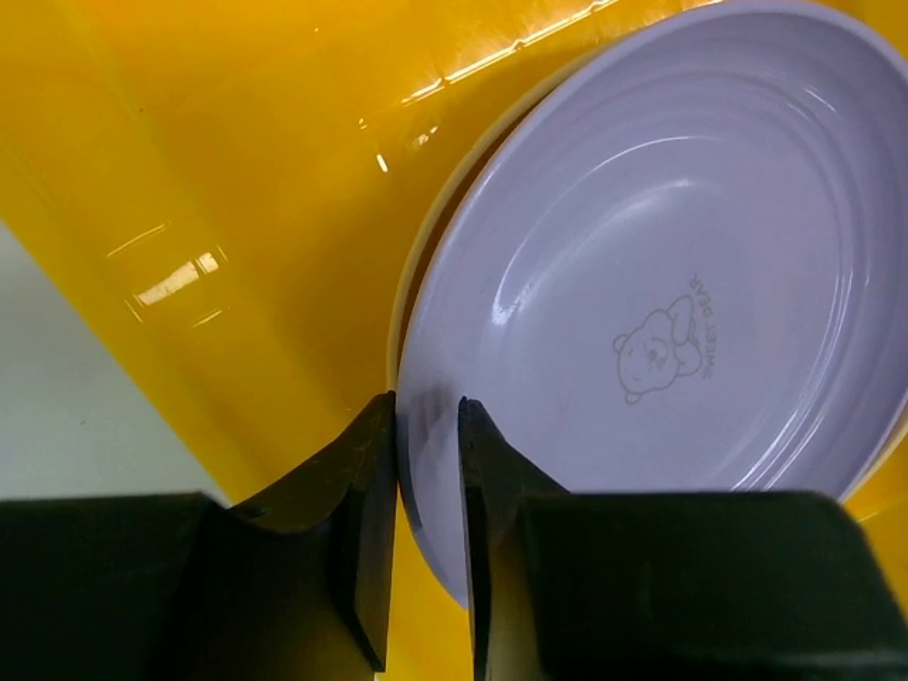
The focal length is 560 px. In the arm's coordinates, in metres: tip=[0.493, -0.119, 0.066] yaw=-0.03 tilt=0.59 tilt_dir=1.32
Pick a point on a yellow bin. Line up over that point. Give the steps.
Yellow bin: at (224, 170)
Spot straight below the gripper: (434, 410)
Error right in the picture ≈ -0.056 m
Error up in the picture ≈ 0.062 m
Picture right, in the arm's axes = (cos(yaw), sin(yaw)) = (cos(-0.03), sin(-0.03)) = (1.000, -0.030)
Picture up, in the arm's axes = (-sin(yaw), cos(yaw)) = (0.030, 1.000)
Move = error right × picture right + error up × picture up = -0.056 × (1.000, -0.030) + 0.062 × (0.030, 1.000) = (-0.054, 0.064) m
Goal = tip + move = (0.493, -0.119) + (-0.054, 0.064) = (0.439, -0.055) m
Distance to move = √((-0.054)² + 0.064²) = 0.084 m
Lined up before the move (within 0.02 m)? 0.084 ≥ 0.02, so no
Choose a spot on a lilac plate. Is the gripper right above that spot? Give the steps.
Lilac plate: at (663, 290)
Spot straight below the gripper: (434, 410)
Error right in the picture ≈ 0.075 m
Error up in the picture ≈ 0.025 m
Picture right, in the arm's axes = (cos(yaw), sin(yaw)) = (cos(-0.03), sin(-0.03)) = (1.000, -0.030)
Picture up, in the arm's axes = (-sin(yaw), cos(yaw)) = (0.030, 1.000)
Move = error right × picture right + error up × picture up = 0.075 × (1.000, -0.030) + 0.025 × (0.030, 1.000) = (0.076, 0.023) m
Goal = tip + move = (0.493, -0.119) + (0.076, 0.023) = (0.569, -0.096) m
Distance to move = √(0.076² + 0.023²) = 0.079 m
Lined up (within 0.02 m)? 0.079 ≥ 0.02, so no
